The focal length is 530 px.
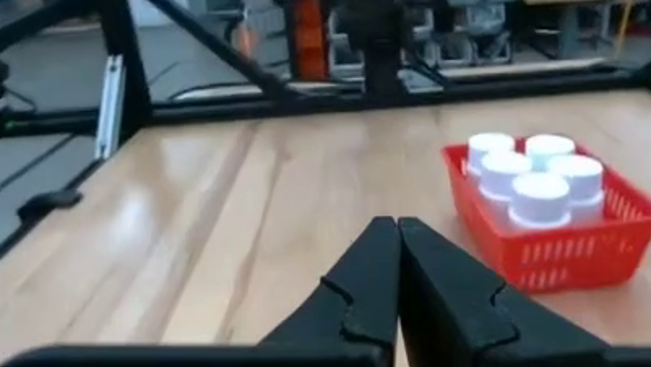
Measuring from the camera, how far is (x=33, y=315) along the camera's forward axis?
40.0cm

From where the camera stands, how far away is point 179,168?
63.0 centimetres

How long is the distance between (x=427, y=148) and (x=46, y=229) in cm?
40.8

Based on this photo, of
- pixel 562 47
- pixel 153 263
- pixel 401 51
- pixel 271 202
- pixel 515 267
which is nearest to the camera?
pixel 515 267

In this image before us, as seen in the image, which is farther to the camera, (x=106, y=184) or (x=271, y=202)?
(x=106, y=184)

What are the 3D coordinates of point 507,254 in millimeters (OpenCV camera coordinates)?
(118, 45, 339)

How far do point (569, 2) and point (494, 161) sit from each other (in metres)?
2.000

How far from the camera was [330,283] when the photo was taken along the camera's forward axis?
7.5 cm

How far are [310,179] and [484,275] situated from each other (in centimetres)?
48.7

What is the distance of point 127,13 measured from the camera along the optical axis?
709 mm

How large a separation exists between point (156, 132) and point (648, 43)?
3594mm

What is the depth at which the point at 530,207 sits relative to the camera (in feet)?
1.126

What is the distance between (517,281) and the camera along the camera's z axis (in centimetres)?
35.2

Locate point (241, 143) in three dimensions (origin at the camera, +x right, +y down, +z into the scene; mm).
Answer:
(-109, -52, 681)

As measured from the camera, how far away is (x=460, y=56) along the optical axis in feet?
7.206

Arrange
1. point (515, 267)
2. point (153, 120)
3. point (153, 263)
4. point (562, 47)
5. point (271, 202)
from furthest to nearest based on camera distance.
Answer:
point (562, 47), point (153, 120), point (271, 202), point (153, 263), point (515, 267)

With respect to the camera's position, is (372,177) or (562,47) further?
(562,47)

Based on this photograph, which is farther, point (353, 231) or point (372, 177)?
point (372, 177)

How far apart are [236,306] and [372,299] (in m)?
0.331

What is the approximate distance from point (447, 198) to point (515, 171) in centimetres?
12.9

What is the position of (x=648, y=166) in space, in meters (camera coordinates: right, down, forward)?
(0.318, -0.017, 0.502)

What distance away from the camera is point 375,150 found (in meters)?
0.610

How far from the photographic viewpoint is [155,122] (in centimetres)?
78.2
